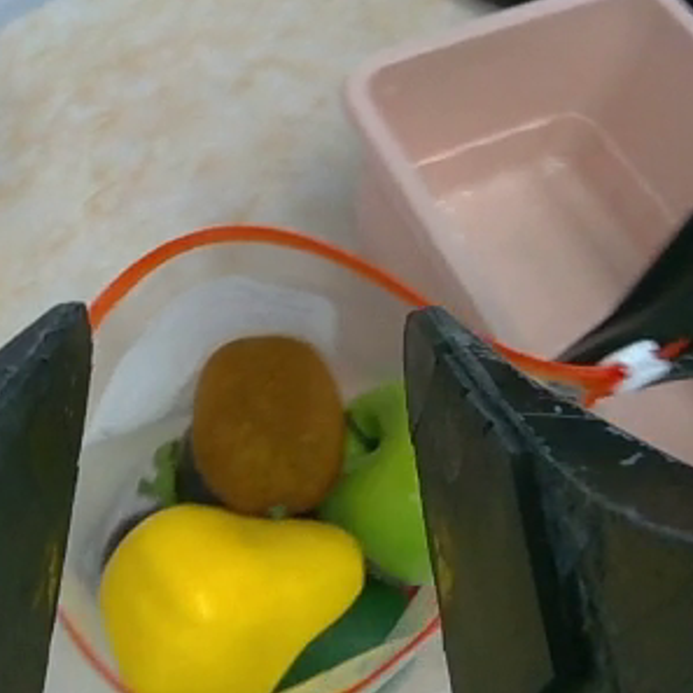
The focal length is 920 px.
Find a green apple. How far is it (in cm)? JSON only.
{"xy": [374, 502], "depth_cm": 33.2}
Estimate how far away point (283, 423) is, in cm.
33.3
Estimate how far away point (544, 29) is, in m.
0.52
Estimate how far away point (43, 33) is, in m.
0.68
